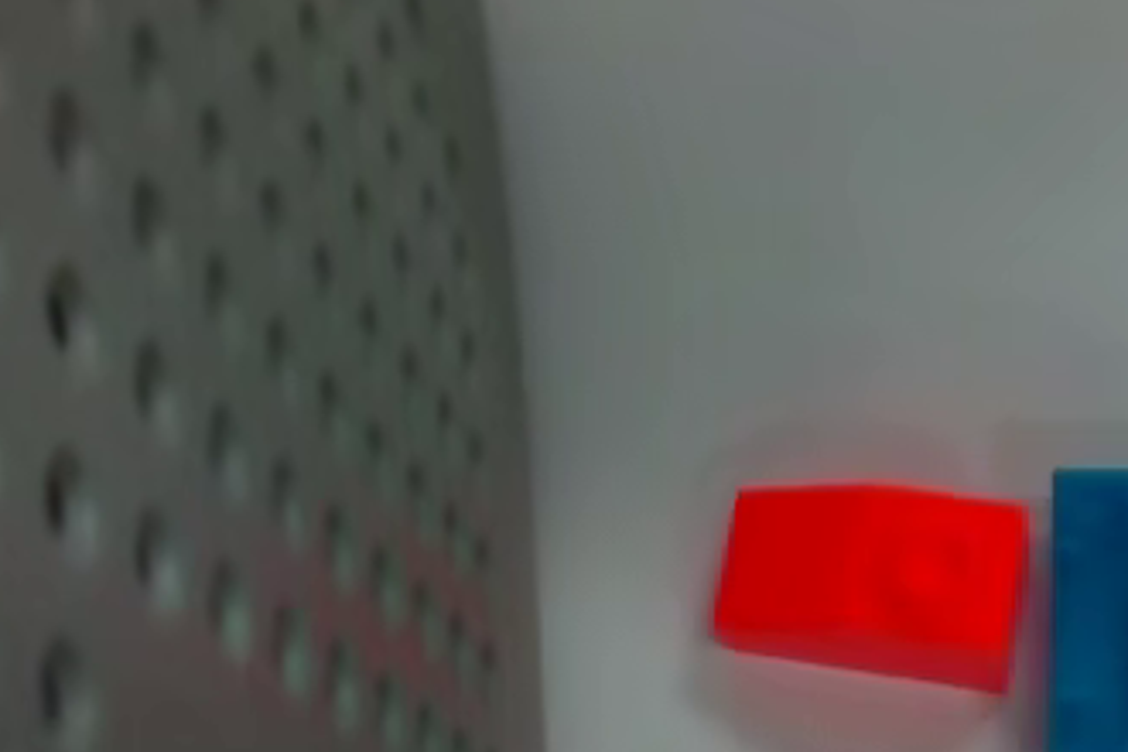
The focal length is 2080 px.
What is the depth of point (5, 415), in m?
0.103
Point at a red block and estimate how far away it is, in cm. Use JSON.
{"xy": [873, 579], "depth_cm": 21.1}
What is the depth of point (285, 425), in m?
0.144
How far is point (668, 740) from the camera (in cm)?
22.7
